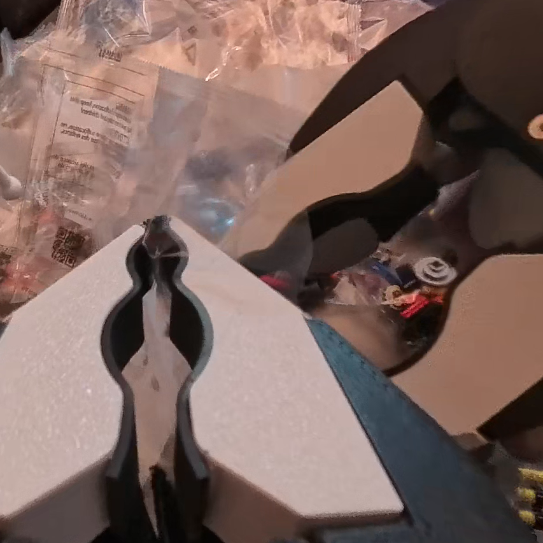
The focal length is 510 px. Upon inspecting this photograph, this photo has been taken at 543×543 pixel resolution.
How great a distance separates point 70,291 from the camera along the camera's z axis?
0.314 ft

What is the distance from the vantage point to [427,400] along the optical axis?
0.127 m

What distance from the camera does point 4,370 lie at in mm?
76

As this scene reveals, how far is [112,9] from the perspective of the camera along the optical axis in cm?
32.4

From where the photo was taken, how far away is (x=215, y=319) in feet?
0.313

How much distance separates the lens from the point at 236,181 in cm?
16.1

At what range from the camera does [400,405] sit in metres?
0.084

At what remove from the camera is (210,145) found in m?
0.149

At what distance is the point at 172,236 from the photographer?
4.67 inches
